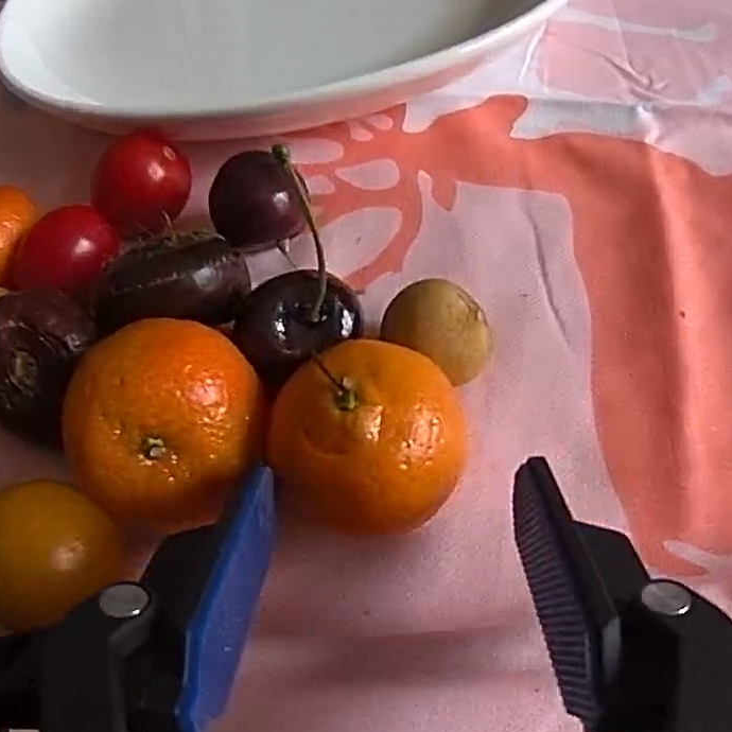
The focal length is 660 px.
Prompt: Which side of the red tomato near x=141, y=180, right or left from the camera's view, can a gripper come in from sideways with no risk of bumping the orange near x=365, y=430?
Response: left

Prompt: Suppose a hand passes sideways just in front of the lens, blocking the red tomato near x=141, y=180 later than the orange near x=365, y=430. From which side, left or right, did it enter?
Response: right

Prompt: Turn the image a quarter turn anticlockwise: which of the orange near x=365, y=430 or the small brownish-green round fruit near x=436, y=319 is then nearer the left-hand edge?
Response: the small brownish-green round fruit

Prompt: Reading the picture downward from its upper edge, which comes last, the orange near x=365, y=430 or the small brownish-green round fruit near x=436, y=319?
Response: the orange

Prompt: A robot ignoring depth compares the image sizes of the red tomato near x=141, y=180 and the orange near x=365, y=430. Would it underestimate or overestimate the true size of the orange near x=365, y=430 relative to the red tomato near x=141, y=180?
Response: overestimate

